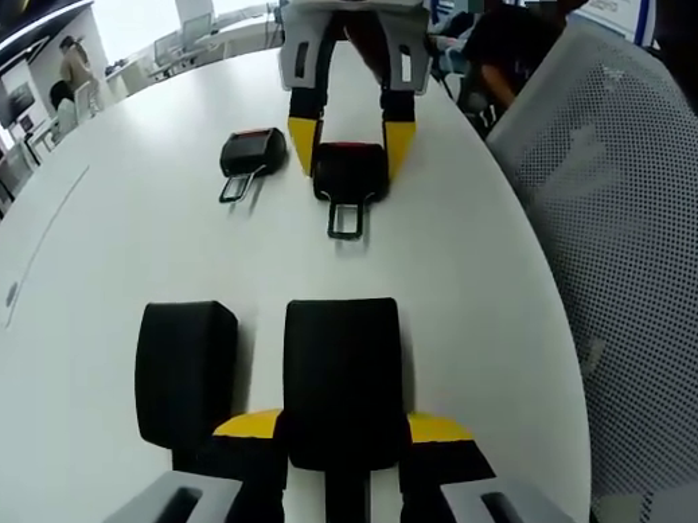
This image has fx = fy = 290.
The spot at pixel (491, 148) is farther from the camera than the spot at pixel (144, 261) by 8.8 cm.
